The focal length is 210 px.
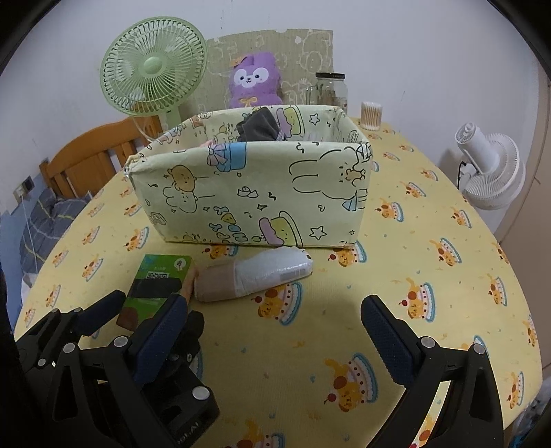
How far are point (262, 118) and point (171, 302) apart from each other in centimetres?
20.3

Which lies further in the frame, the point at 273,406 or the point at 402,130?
the point at 402,130

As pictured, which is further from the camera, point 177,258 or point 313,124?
point 313,124

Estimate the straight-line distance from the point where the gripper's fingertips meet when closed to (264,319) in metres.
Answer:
0.031

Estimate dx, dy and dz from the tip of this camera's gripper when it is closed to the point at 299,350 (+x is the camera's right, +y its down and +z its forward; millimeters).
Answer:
(16, 41, -2)

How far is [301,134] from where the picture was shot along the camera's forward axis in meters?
0.247

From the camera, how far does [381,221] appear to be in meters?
0.208

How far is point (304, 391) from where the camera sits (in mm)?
106

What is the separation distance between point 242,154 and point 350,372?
0.158 m

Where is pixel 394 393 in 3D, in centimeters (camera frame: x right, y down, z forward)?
(7.9, 10.4, 9.3)

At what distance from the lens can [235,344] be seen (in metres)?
0.133

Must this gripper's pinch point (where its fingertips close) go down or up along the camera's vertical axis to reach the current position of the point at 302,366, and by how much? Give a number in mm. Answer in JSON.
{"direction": "down", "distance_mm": 49}

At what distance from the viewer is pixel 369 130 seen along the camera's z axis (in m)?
0.448

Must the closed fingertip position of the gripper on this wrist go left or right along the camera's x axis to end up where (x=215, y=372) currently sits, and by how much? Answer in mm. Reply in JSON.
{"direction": "left", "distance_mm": 41}

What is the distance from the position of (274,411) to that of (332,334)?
0.066 meters

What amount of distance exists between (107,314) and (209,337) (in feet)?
0.283

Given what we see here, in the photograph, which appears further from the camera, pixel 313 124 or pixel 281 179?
pixel 313 124

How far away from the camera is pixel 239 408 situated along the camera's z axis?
100 mm

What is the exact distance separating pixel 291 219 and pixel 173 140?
0.532 ft

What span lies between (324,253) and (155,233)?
0.632 ft

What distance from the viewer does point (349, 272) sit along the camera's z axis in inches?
6.64

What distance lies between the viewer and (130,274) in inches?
7.22

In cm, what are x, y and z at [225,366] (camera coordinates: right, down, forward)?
(-3.3, 8.8, 12.2)

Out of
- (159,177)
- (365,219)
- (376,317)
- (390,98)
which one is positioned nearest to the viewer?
(376,317)

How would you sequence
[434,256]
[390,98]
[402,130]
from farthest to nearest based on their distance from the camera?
[402,130]
[390,98]
[434,256]

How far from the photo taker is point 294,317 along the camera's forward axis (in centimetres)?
14.6

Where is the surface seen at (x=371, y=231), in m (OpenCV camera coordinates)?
(0.098, -0.005, 0.199)
